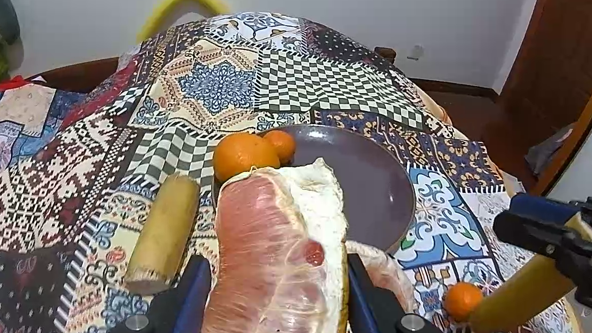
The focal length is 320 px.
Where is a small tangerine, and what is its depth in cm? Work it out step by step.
Position in the image: (282, 145)
Opposite edges: (273, 130), (292, 158)
Span in the image = sqrt((292 - 273)^2 + (158 - 130)^2) = 34 px
Real span: about 3.5 cm
Distance = focal length * real span / span in the image = 320 * 3.5 / 34 = 32.9 cm
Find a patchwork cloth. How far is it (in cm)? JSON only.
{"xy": [225, 83], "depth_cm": 46.9}
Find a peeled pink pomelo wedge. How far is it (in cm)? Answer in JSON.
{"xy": [276, 288], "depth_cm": 9.8}
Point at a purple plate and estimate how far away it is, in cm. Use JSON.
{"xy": [373, 185], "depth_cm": 31.3}
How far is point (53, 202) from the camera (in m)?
0.250
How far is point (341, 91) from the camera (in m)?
0.486
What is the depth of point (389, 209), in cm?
28.6
